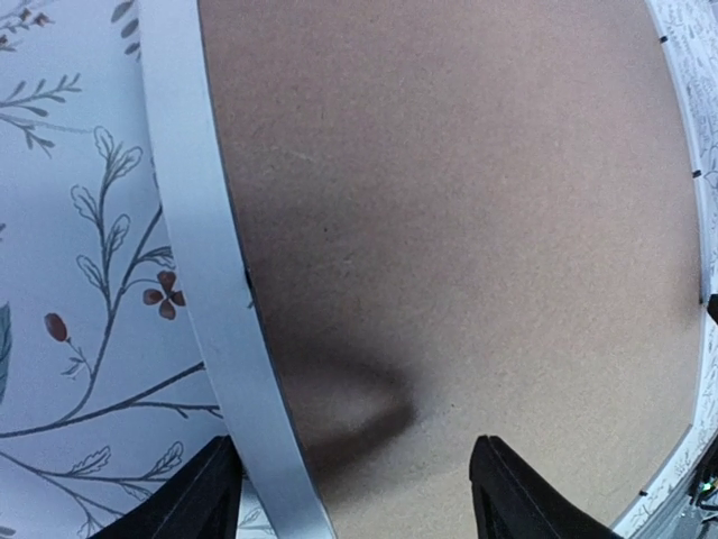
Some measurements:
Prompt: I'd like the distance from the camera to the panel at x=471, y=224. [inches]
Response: 4.5 inches

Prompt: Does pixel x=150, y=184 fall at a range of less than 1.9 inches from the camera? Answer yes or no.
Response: No

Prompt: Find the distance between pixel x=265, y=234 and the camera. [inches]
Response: 3.6 inches

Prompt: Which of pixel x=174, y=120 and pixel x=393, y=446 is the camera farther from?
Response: Pixel x=393, y=446

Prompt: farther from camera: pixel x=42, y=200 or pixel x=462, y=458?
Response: Pixel x=462, y=458

